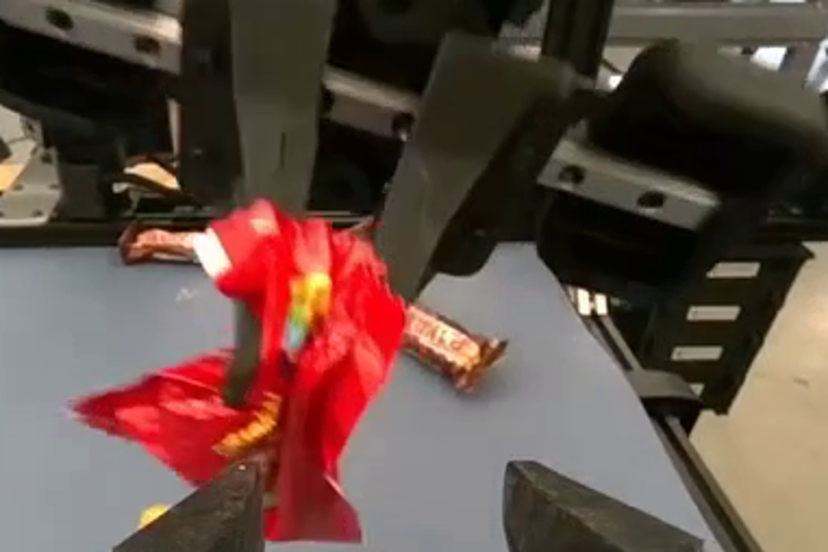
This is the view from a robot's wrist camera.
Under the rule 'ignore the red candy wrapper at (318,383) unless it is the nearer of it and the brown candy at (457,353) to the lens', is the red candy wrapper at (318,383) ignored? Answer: no
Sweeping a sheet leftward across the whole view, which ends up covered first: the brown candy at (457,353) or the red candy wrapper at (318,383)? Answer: the brown candy
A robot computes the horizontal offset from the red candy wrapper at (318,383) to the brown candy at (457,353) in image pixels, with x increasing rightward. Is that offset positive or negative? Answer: positive
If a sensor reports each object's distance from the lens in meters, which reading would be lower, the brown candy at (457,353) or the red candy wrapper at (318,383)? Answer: the red candy wrapper
